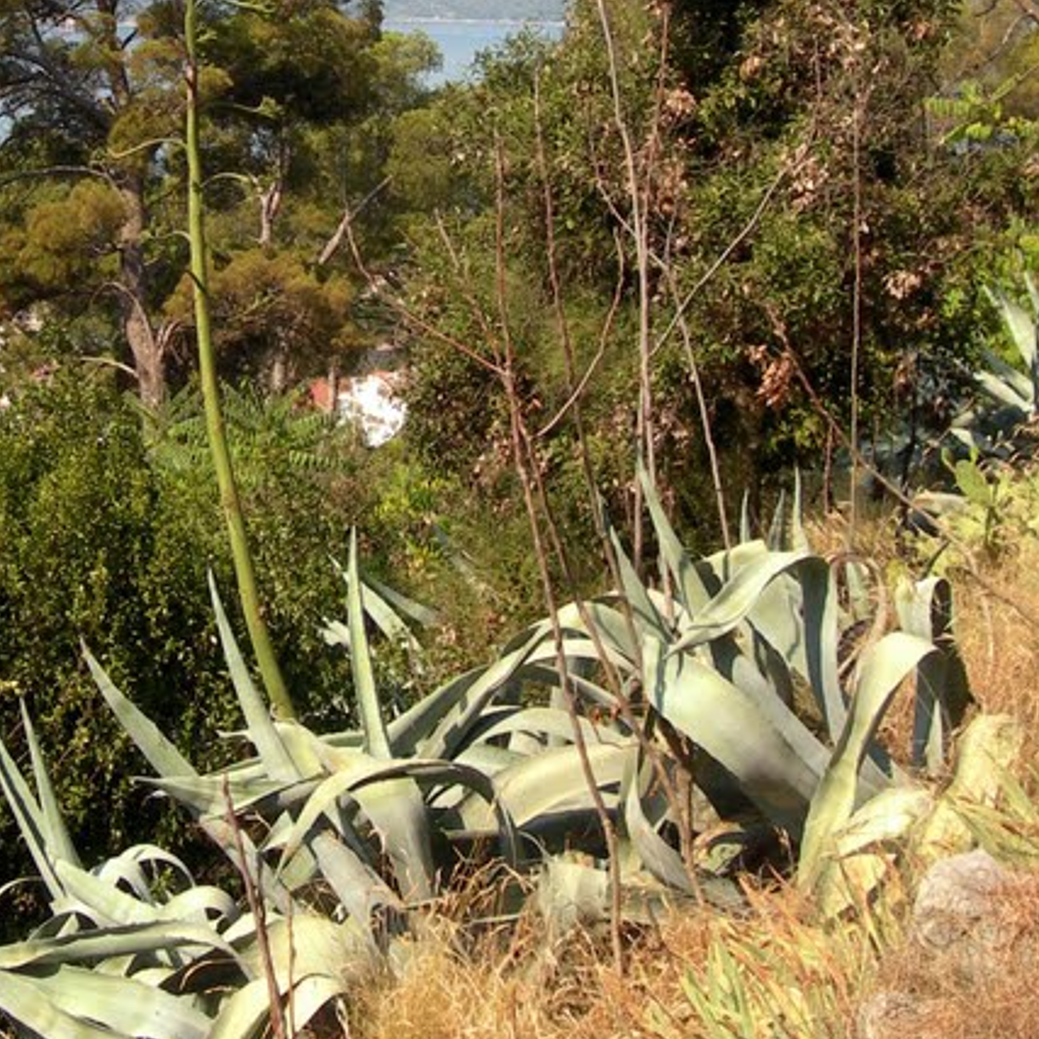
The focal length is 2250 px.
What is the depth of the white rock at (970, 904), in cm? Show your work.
Edge pixels: (974, 849), (973, 960)
True span: about 14.9 cm
Apparent span = sqrt((974 - 973)^2 + (960 - 849)^2) = 111 px
Depth = focal length * true span / apparent span = 2250 * 14.9 / 111 = 302.0 cm
